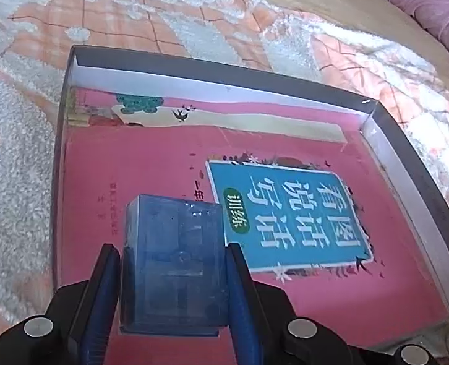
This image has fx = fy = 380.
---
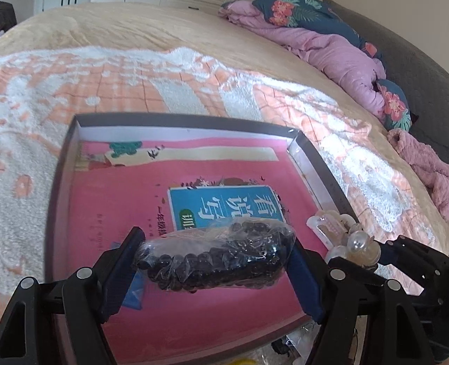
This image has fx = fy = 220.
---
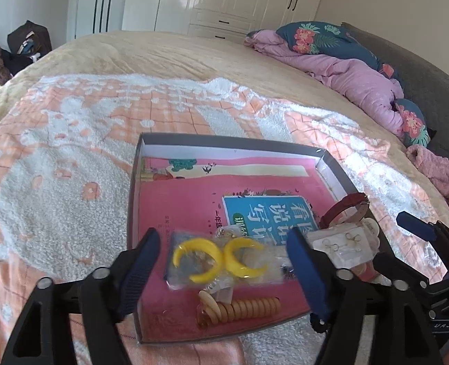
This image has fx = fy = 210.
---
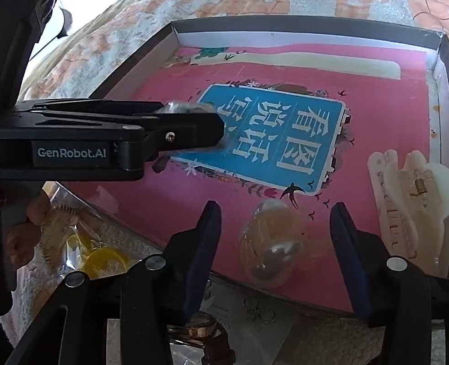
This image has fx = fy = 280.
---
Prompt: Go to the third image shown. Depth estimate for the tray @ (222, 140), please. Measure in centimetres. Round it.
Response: Around 28 cm.

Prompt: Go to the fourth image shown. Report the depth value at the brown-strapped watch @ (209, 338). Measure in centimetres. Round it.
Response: Around 10 cm.

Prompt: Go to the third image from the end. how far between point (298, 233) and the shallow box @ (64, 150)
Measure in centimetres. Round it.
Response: Around 25 cm.

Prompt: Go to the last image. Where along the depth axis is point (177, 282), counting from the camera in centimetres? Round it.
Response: Somewhere near 8 cm.

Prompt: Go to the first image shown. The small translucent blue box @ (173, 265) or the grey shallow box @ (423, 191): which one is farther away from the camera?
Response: The grey shallow box is the farther one.

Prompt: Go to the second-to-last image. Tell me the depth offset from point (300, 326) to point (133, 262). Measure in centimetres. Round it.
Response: Estimated -8 cm.

